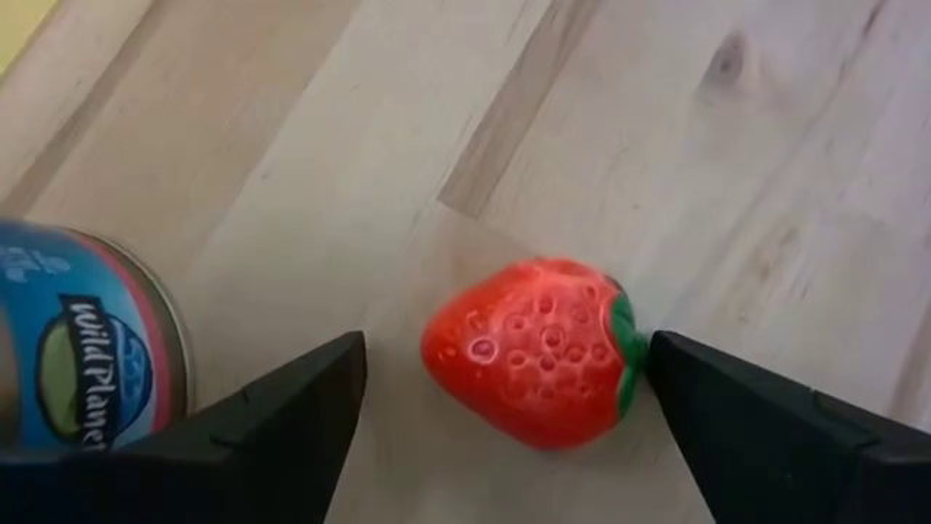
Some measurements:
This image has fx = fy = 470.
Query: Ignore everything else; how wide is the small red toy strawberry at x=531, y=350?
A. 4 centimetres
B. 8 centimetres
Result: A.
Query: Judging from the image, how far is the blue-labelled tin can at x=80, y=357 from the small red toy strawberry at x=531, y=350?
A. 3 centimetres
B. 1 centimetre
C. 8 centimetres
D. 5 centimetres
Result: C.
